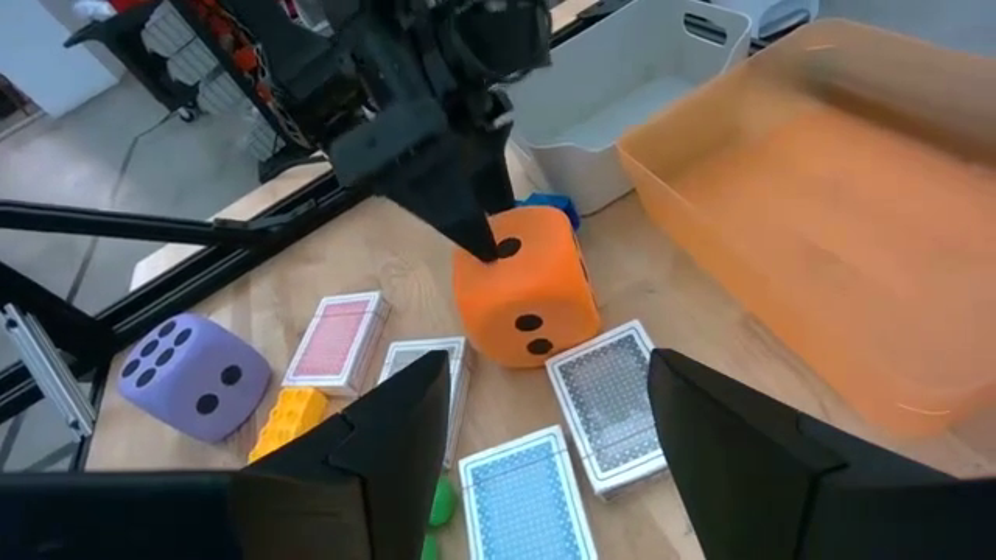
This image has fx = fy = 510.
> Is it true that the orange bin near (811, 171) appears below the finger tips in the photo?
No.
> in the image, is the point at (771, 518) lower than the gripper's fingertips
Yes.
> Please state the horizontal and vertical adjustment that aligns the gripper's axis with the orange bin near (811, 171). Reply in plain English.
The lateral and vertical move bringing the gripper in line with the orange bin is 0.217 m to the right and 0.004 m up.
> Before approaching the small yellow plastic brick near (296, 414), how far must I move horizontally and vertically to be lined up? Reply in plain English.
Relative to where the gripper currently aims, the small yellow plastic brick near (296, 414) lies 0.163 m to the left and 0.168 m down.
